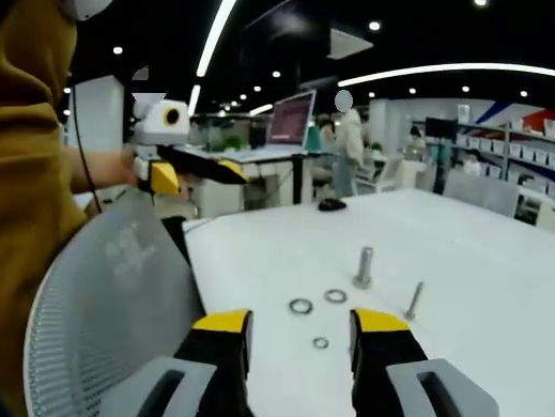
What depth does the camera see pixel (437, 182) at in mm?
roughly 2195 millimeters

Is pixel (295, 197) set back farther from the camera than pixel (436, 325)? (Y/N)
Y

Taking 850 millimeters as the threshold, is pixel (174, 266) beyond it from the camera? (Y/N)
N

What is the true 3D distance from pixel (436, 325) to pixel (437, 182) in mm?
roughly 2631 millimeters

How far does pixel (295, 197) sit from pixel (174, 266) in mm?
roughly 780 millimeters

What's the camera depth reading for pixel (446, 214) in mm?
roughly 693 millimeters

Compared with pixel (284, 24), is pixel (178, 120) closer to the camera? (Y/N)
Y

